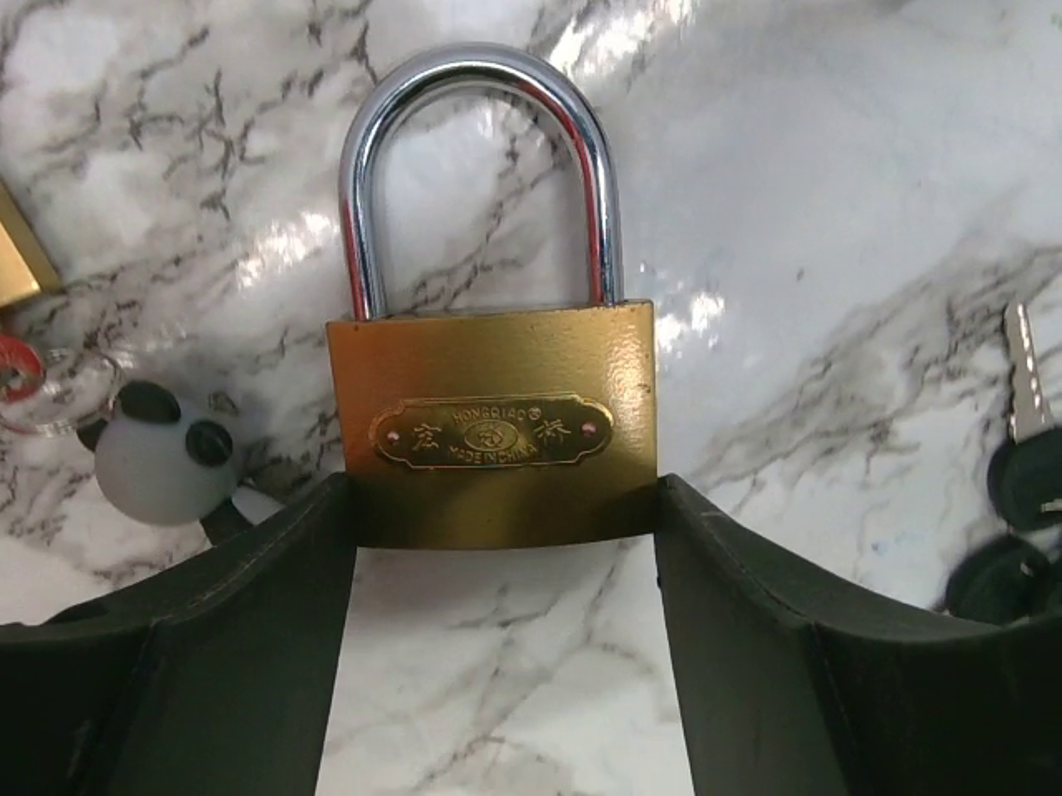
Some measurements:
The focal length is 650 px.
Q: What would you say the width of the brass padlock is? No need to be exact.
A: 56 mm.
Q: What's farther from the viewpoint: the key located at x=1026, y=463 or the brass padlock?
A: The key.
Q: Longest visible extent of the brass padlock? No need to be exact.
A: 101 mm.
